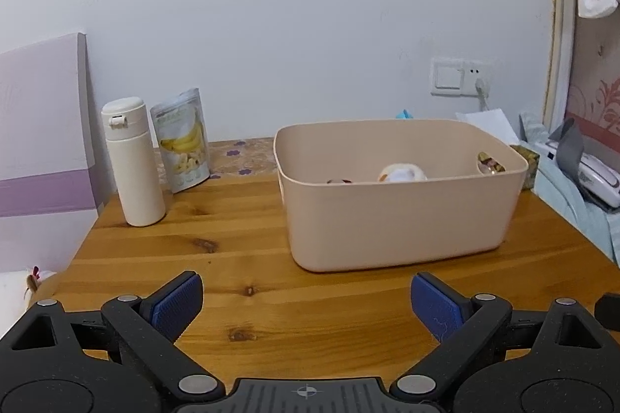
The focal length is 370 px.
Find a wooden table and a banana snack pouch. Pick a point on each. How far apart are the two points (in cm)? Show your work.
Wooden table: at (209, 260), depth ~ 43.2 cm
Banana snack pouch: at (182, 139), depth ~ 58.6 cm
Gap in the image plane ~ 19.0 cm
Depth gap = 58.6 - 43.2 = 15.4 cm
Distance = sqrt(gap in the image plane**2 + depth gap**2) = sqrt(19.0**2 + 15.4**2) = 24.5 cm
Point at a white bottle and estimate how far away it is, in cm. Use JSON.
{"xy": [132, 161], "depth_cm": 45.8}
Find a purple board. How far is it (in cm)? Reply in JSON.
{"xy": [1, 121], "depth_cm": 62.4}
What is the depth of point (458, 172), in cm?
54.3
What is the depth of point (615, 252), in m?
0.555
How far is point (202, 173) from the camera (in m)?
0.626
